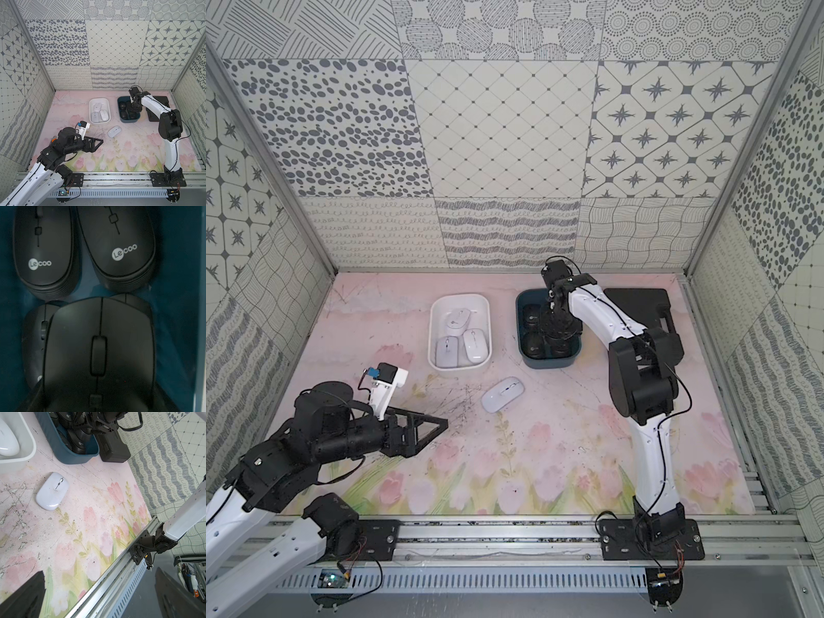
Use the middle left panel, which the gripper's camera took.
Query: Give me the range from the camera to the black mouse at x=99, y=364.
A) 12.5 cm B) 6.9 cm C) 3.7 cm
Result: B) 6.9 cm
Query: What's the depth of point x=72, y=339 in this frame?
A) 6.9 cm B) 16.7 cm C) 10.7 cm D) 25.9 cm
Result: A) 6.9 cm
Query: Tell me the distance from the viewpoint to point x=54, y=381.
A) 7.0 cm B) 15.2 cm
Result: A) 7.0 cm
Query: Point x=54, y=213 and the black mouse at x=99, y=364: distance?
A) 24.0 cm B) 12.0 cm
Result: B) 12.0 cm
